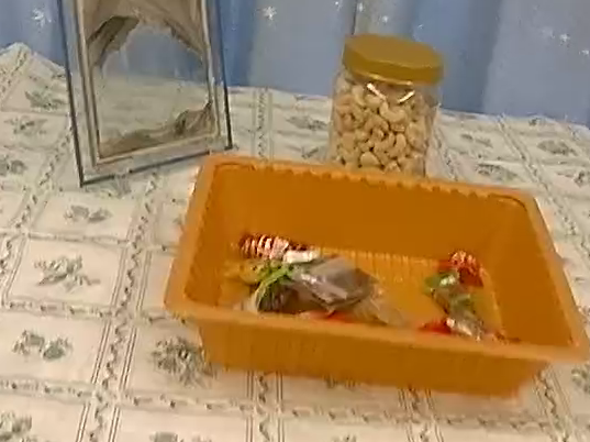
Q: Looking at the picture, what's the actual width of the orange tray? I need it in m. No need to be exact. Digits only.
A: 0.27
